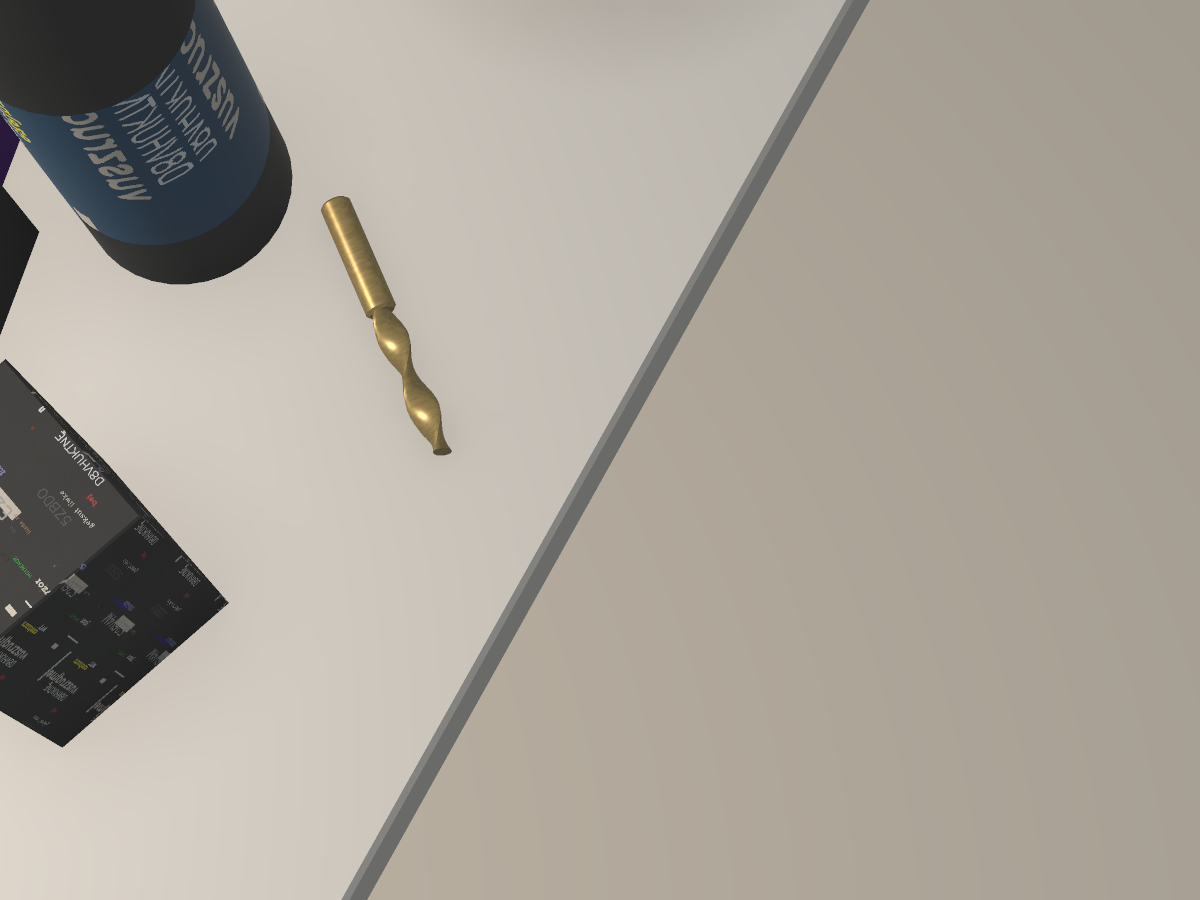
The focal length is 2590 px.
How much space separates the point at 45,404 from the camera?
2.566ft

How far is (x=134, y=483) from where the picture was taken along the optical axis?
899mm

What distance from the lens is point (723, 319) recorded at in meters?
1.601

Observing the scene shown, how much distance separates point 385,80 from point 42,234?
0.134 m

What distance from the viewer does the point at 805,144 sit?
1.628m

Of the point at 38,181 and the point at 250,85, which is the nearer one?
the point at 250,85

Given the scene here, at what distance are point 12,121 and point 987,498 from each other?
875mm

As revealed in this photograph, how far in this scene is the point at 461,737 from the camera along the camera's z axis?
1542 mm

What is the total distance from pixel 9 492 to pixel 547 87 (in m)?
0.262

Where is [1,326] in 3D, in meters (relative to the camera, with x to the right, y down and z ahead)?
(-0.212, -0.044, 0.917)

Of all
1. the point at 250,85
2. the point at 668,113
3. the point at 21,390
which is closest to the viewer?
the point at 21,390

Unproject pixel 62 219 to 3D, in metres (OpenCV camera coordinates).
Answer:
(-0.192, -0.082, 0.928)

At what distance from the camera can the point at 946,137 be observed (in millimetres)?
1622

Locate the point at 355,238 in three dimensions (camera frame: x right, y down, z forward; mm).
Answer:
(-85, -74, 906)

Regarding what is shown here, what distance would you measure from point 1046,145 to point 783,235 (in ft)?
0.569

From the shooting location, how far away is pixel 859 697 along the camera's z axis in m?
1.530

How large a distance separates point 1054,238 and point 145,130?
0.906 meters

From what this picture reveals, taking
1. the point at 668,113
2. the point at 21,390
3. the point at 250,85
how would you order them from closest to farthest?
the point at 21,390, the point at 250,85, the point at 668,113

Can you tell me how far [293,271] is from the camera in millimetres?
916

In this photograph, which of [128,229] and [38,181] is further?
[38,181]

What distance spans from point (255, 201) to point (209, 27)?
0.101 metres

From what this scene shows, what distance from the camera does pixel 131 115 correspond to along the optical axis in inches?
30.85

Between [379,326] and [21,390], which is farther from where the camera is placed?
[379,326]
